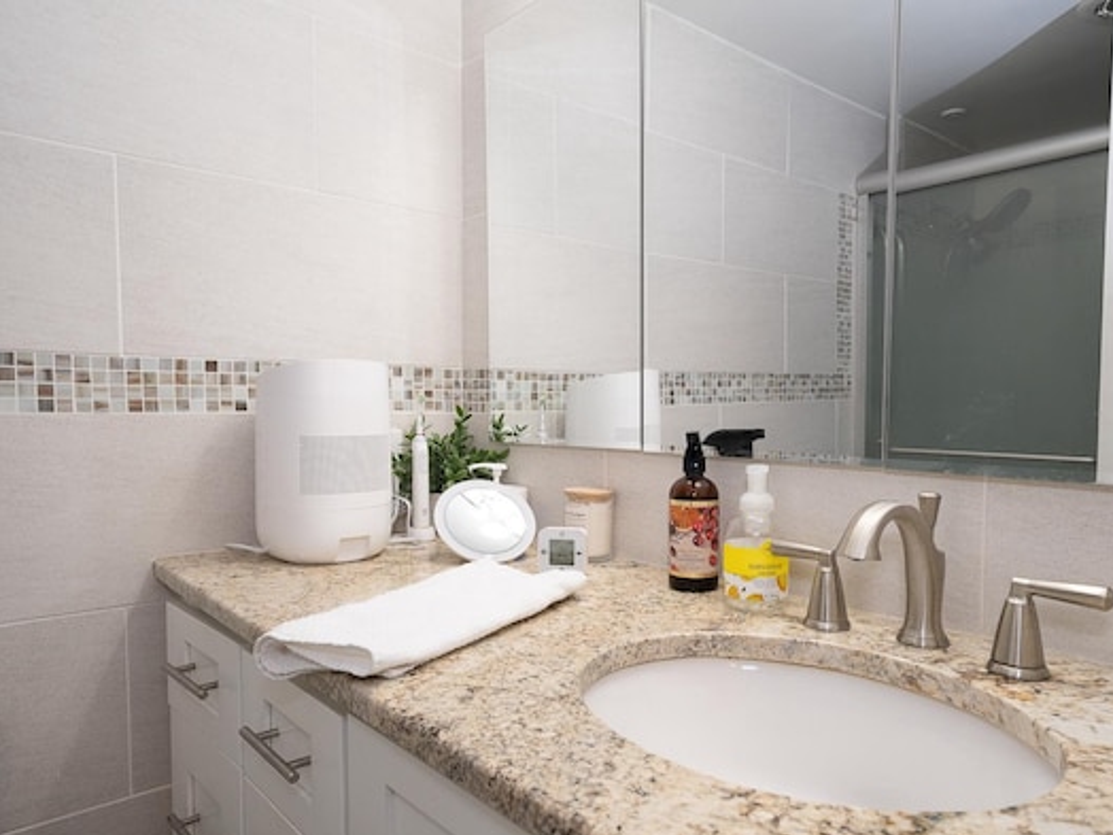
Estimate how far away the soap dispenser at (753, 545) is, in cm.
89.6
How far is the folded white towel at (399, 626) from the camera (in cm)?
78.8
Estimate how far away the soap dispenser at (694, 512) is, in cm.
97.4
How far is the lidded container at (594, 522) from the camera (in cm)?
117.1
